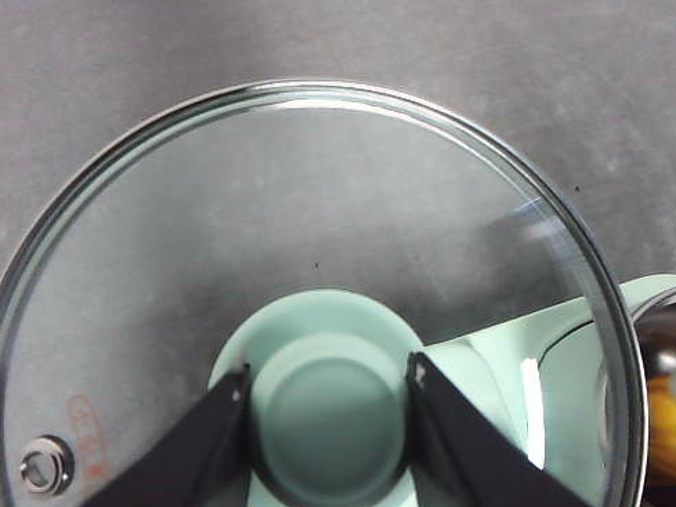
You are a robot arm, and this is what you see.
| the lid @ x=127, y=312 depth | 442 millimetres |
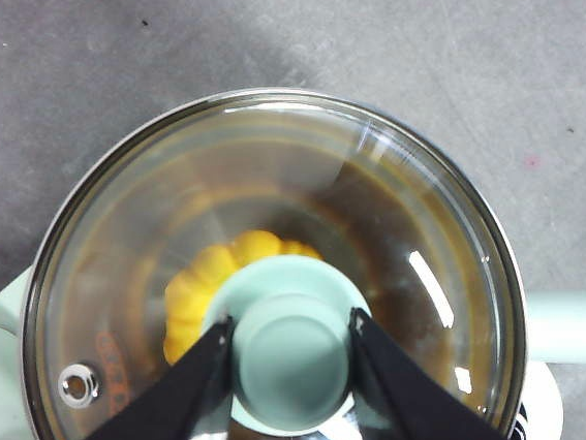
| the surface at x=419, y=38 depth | 321 millimetres |
